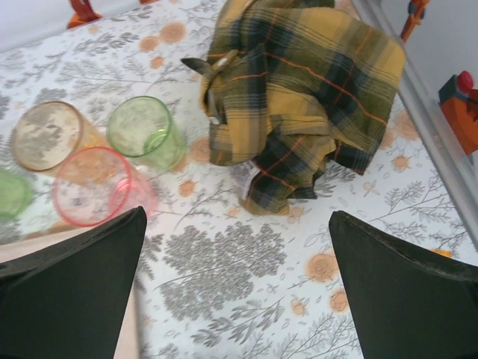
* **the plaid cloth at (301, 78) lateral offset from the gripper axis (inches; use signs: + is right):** 2.6
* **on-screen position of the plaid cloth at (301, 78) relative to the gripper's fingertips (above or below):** above
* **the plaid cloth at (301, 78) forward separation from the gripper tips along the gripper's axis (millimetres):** 198
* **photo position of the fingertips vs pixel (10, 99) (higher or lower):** lower
